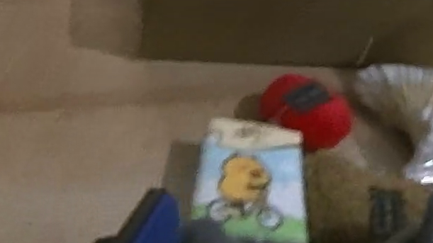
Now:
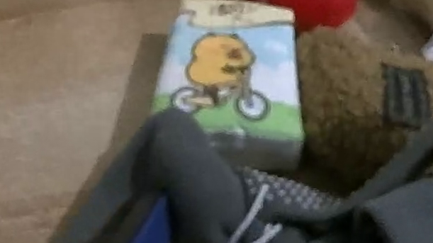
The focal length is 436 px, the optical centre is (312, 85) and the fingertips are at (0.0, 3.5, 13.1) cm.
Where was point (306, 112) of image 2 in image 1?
[310, 223]
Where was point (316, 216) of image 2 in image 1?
out of view
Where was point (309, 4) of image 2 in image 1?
[313, 128]
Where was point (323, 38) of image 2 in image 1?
[324, 162]
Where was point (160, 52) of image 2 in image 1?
[194, 165]
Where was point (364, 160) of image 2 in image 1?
out of view
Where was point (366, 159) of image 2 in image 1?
out of view
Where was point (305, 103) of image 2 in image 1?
[310, 216]
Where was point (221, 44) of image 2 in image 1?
[245, 164]
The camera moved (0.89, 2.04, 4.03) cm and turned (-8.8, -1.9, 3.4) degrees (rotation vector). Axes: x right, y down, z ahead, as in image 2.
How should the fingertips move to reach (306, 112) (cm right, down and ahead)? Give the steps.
Match in image 1: (310, 223)
Lens distortion: too large to triangulate
Depth ≈ 13.8 cm
Right of the camera = (x - centre x) * depth / focal length = (306 - 312) * 13.8 / 436 = -0.2 cm
Down from the camera = (y - centre y) * depth / focal length = (112 - 85) * 13.8 / 436 = 0.9 cm
Offset = (right, down, depth) - fingertips = (-0.2, 0.9, 13.8) - (0.0, 3.5, 13.1) = (-0.2, -2.6, 0.7) cm
Would closing now pinch that exact spot? no
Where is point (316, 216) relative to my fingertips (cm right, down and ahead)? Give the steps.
Match in image 1: out of view, so can't triangulate
Depth ≈ 10.4 cm
Right of the camera = (x - centre x) * depth / focal length = (316 - 312) * 10.4 / 436 = 0.1 cm
Down from the camera = (y - centre y) * depth / focal length = (216 - 85) * 10.4 / 436 = 3.1 cm
Offset = (right, down, depth) - fingertips = (0.1, 3.1, 10.4) - (0.0, 3.5, 13.1) = (0.1, -0.4, -2.7) cm
Would closing now pinch that exact spot? yes
